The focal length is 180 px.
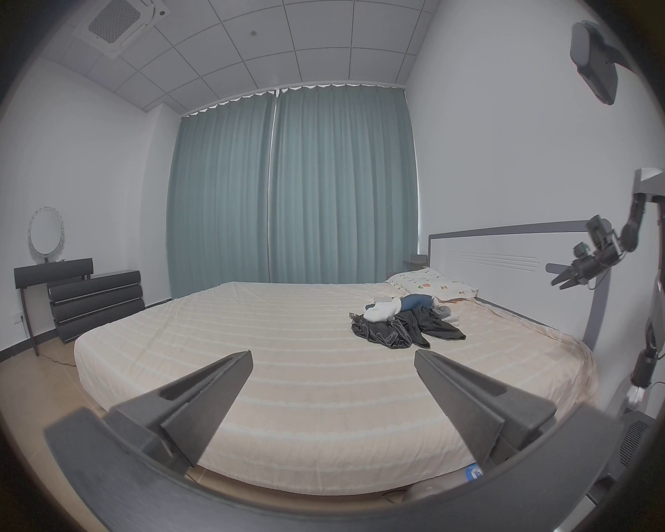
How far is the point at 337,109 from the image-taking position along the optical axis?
1.778 meters

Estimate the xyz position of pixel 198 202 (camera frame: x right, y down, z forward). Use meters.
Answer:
(-1.736, -0.832, 1.944)

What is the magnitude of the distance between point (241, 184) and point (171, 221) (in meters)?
1.230

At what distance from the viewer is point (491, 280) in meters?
0.810

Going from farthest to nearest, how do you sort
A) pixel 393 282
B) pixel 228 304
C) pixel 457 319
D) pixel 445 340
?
1. pixel 393 282
2. pixel 228 304
3. pixel 457 319
4. pixel 445 340

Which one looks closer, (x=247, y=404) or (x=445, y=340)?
(x=247, y=404)

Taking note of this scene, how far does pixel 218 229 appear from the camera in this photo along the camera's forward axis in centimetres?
197.8

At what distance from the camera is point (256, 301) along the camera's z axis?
107.8 cm

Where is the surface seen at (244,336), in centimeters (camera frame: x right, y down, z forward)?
(-33.7, 27.4, 62.9)

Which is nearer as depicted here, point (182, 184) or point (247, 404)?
point (247, 404)

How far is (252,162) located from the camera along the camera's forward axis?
1.875m

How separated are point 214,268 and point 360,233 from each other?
183.3 cm

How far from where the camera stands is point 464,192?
104.0cm

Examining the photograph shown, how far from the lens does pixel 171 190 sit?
1.925 meters

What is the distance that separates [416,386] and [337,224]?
5.711 ft

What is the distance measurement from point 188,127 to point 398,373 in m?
3.602

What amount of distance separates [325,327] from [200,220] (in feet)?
7.329

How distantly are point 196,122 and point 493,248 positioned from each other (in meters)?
3.688

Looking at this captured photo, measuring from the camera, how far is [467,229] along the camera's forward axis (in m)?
1.050

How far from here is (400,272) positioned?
2004 mm

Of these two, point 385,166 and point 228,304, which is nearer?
point 228,304

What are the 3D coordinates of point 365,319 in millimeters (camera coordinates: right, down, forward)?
(137, 216, 698)

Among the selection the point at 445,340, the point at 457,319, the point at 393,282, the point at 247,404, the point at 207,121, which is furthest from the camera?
the point at 207,121
